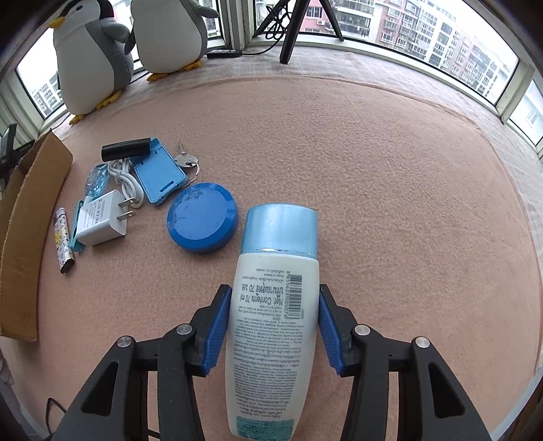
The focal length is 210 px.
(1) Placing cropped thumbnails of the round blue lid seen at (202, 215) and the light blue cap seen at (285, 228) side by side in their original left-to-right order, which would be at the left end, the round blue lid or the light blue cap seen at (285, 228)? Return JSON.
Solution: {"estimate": "the round blue lid"}
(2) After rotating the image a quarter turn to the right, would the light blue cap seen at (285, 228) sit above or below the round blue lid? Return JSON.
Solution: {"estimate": "below"}
